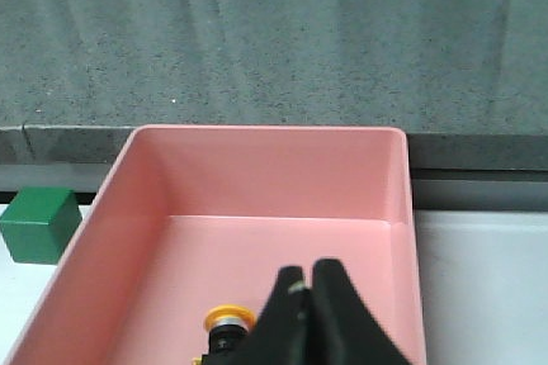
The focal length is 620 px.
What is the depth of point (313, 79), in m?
0.638
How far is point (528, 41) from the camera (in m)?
0.691
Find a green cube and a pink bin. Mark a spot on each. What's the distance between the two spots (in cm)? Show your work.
Green cube: pixel (39, 221), depth ~ 53.6 cm
Pink bin: pixel (201, 212), depth ~ 59.5 cm
Difference in the image plane ~ 12.7 cm
Depth difference = 59.5 - 53.6 = 5.9 cm
Straight-line distance = sqrt(difference in the image plane**2 + depth difference**2) = sqrt(12.7**2 + 5.9**2) = 14.0 cm
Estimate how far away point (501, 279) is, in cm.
52.7
